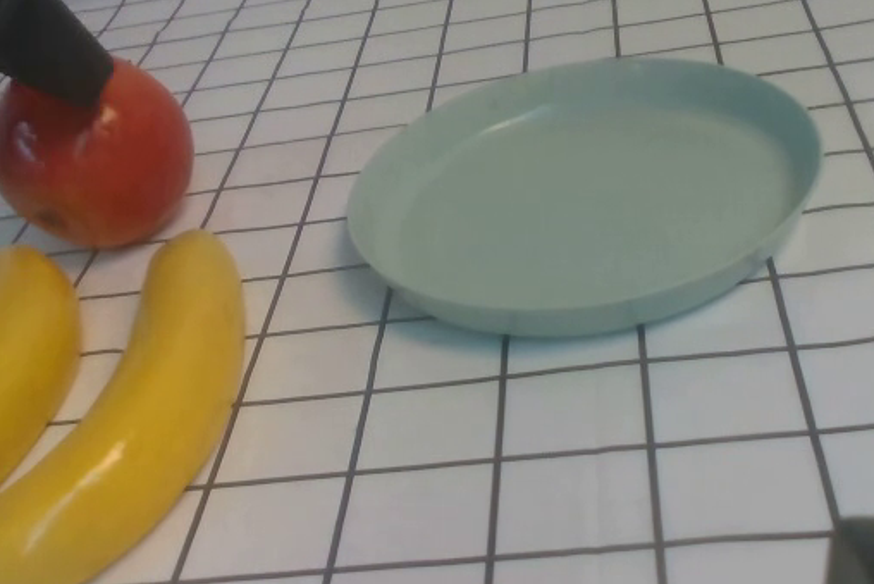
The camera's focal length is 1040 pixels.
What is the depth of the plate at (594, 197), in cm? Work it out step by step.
Actual size ≈ 20.6 cm
Edges: (353, 237), (821, 159)
Size in the image = √((821 − 353)² + (237 − 159)²) = 474 px
Distance from the camera = focal length × actual size ÷ size in the image = 1040 × 20.6 ÷ 474 = 45.2 cm
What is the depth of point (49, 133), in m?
0.48
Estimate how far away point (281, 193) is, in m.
0.55
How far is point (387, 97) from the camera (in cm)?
62.5
